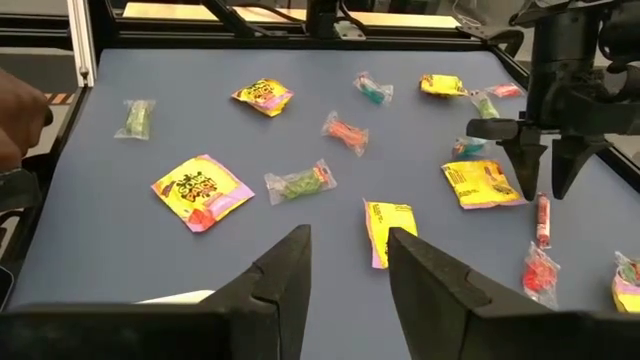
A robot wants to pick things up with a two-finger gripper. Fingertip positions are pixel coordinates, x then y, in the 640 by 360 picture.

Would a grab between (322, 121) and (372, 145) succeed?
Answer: Yes

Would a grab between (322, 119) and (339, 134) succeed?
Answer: No

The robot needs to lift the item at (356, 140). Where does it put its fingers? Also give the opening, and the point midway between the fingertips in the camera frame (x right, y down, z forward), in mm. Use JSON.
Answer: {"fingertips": [[315, 122], [376, 148]], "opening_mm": 90, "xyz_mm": [30, -62, 433]}

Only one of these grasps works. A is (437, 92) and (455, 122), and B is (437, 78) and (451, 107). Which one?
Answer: B

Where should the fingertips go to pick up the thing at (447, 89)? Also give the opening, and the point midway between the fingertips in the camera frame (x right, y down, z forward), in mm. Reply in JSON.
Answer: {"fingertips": [[414, 91], [468, 101]], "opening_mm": 90, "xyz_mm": [194, -139, 528]}

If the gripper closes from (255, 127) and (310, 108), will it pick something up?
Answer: No

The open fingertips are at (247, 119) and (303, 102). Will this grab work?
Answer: No

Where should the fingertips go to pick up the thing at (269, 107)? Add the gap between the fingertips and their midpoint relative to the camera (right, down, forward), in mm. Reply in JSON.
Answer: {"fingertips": [[234, 93], [292, 108]], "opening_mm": 88, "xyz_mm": [-85, -116, 464]}

